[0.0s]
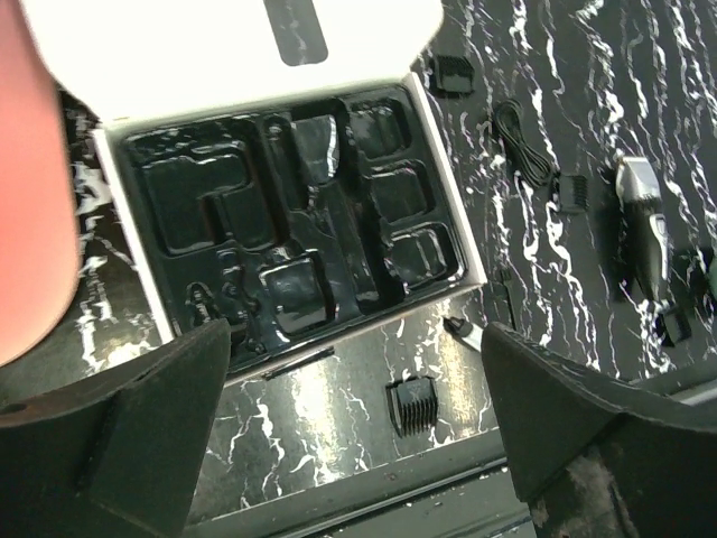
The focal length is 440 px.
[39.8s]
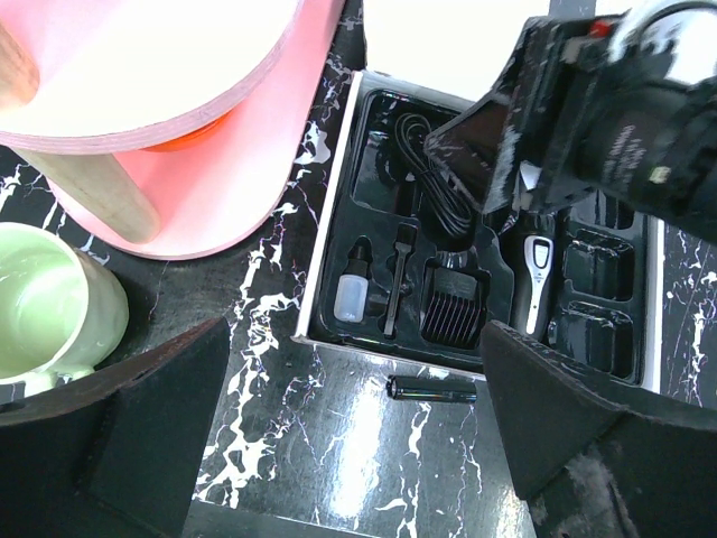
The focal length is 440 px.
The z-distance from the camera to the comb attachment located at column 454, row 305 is 318 mm.
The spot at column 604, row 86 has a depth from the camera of 196 mm.
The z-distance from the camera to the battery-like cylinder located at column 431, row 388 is 344 mm.
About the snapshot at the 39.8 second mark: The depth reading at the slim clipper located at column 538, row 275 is 334 mm.
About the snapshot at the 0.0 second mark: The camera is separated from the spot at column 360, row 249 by 381 mm.
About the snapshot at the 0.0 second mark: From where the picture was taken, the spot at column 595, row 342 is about 518 mm away.
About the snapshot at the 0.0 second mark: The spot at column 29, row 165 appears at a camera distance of 319 mm.
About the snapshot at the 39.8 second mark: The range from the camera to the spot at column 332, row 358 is 344 mm.
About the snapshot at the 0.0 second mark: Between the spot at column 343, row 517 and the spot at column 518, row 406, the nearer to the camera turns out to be the spot at column 518, row 406.
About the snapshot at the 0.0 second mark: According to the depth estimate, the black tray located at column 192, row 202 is 371 mm from the camera.
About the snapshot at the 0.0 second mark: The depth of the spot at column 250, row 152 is 377 mm.
